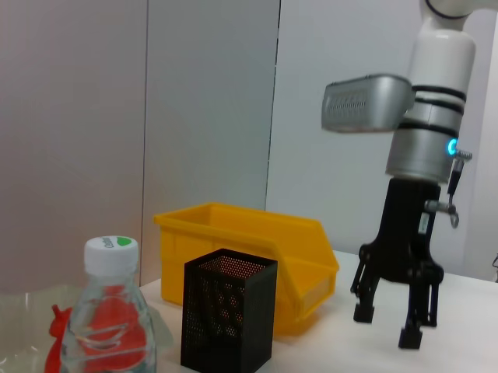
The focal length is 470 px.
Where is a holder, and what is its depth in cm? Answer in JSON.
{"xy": [226, 318], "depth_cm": 45.7}
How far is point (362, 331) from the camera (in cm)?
59.9
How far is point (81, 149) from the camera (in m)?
0.57
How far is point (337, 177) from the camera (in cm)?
97.3
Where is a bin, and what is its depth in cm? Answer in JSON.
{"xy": [249, 249], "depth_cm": 56.3}
